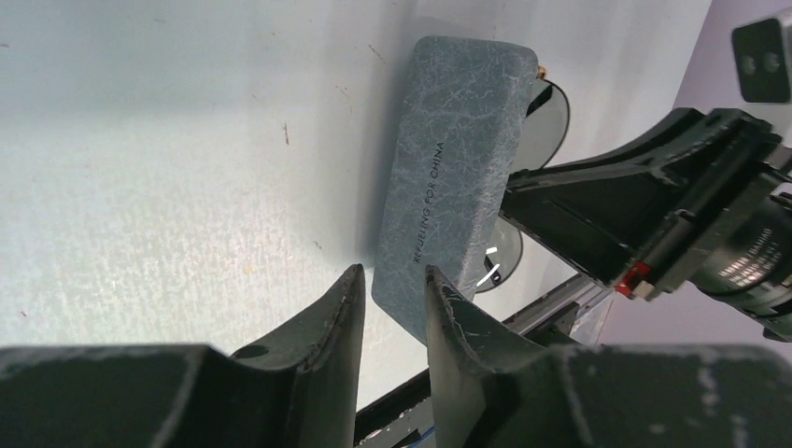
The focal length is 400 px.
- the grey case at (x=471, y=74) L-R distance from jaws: 1.4 inches to the right.
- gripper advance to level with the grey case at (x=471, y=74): 3.5 inches.
